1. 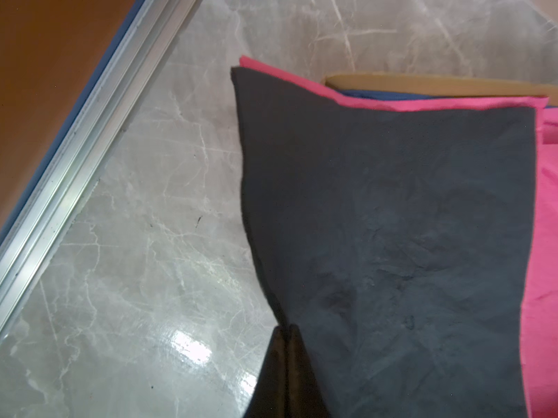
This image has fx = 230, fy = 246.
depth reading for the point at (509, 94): 12.8 centimetres
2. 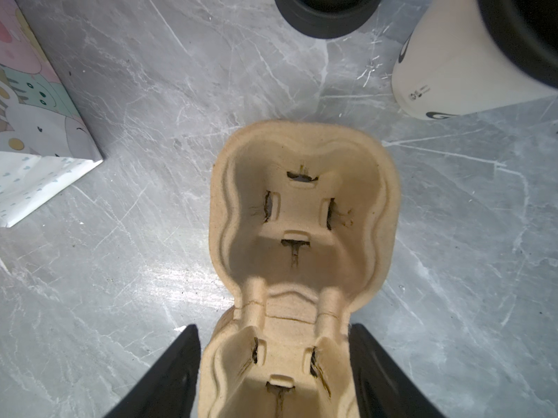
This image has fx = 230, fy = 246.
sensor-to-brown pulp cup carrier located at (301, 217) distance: 17.3 centimetres
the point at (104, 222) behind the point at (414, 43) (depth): 6.1 centimetres
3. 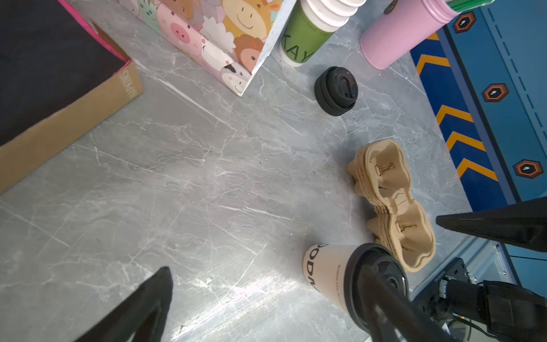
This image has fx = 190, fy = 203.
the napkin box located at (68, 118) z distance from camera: 19.5 centimetres
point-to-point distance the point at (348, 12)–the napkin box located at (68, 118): 36.7 centimetres
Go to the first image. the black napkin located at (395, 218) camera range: 14.8 centimetres
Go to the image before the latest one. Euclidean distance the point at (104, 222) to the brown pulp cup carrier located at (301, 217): 17.6 centimetres
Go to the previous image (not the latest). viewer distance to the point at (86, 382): 22.4 centimetres
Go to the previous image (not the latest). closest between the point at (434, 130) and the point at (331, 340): the point at (331, 340)
